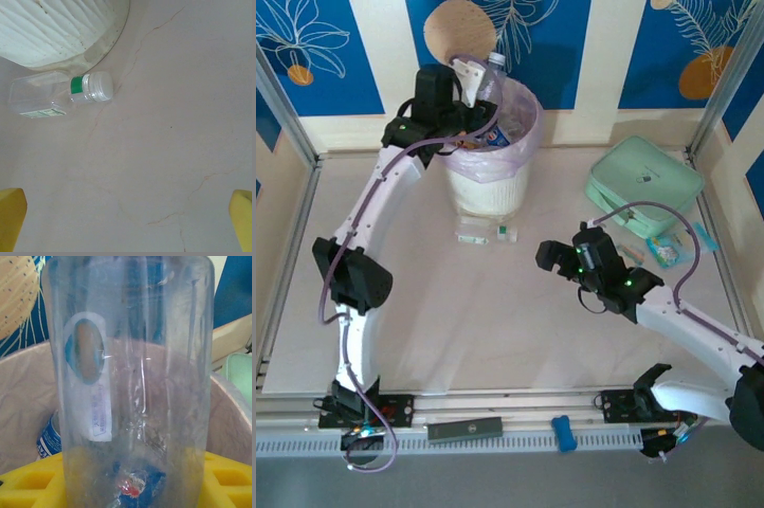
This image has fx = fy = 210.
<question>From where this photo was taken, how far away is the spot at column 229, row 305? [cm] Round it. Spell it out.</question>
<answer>forty-nine centimetres</answer>
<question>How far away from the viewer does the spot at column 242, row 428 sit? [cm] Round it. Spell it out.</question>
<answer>sixteen centimetres</answer>
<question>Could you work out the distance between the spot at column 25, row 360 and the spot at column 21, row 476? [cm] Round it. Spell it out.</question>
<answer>eighteen centimetres</answer>
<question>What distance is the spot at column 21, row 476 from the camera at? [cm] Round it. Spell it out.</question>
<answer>seven centimetres</answer>
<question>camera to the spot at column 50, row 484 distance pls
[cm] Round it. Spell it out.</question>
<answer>six centimetres</answer>
